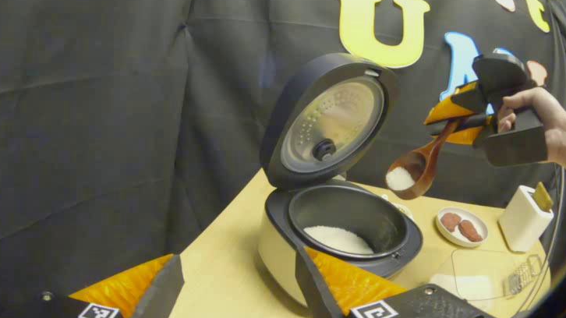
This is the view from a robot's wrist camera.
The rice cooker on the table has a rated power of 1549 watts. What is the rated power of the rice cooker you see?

The rice cooker's rated power is 1549 watts.

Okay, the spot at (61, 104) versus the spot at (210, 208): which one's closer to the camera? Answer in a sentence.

That would be the spot at (61, 104).

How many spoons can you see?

One.

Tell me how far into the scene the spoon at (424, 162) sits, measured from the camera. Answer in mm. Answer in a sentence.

The camera is 397 millimetres from the spoon at (424, 162).

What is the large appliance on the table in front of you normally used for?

It is normally used for cooking rice.

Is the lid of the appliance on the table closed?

No, it's open.

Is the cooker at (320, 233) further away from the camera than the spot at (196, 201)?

No.

